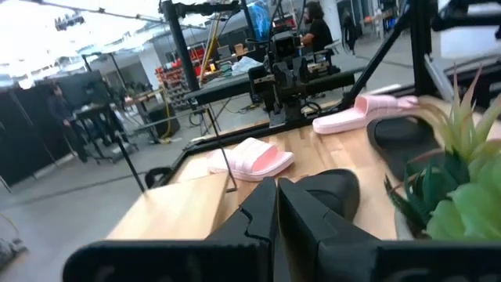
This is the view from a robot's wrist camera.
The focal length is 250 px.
Which is nearer the right edge of the frame, the pink slide located at (254, 164) or the black slide located at (401, 136)?
The black slide
From the camera's view, which of right or left makes the statement 'the pink slide located at (254, 164) lies to the ___ of the black slide located at (401, 136)' true?
Left
